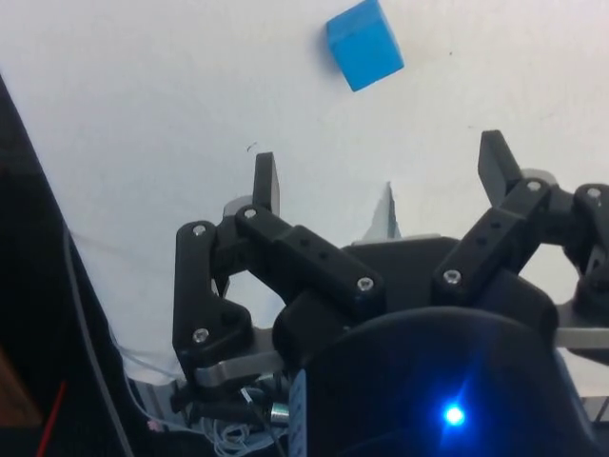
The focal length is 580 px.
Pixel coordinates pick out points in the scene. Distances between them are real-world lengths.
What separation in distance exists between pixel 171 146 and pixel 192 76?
0.280ft

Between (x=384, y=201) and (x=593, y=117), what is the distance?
22.4 cm

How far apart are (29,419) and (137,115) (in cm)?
73.5

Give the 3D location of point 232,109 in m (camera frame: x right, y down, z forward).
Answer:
(-0.074, -0.130, 0.583)

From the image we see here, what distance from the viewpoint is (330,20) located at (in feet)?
1.70

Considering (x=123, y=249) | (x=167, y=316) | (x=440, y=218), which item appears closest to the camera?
(x=440, y=218)

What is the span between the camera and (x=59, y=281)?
1.31 metres

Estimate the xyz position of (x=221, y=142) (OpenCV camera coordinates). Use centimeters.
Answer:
(-8.9, -10.1, 60.8)

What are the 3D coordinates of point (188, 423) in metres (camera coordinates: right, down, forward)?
(-0.194, 0.305, 0.962)

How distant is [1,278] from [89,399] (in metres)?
0.41

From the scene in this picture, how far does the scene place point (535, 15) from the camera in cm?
51.6

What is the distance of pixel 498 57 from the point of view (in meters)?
0.54

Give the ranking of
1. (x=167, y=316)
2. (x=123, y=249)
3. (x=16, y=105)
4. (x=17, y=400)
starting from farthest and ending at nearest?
(x=17, y=400)
(x=167, y=316)
(x=123, y=249)
(x=16, y=105)

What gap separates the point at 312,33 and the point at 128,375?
599 mm

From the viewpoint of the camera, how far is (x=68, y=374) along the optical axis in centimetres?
115.1

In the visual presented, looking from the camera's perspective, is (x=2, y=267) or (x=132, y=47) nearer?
(x=132, y=47)

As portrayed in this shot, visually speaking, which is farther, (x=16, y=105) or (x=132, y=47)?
(x=16, y=105)

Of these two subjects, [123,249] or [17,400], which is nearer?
[123,249]

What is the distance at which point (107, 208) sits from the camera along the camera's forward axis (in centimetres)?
67.0

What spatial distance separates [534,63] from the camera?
545 millimetres

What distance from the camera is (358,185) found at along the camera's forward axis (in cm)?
64.0

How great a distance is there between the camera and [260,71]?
0.56 m

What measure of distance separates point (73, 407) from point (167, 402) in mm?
278
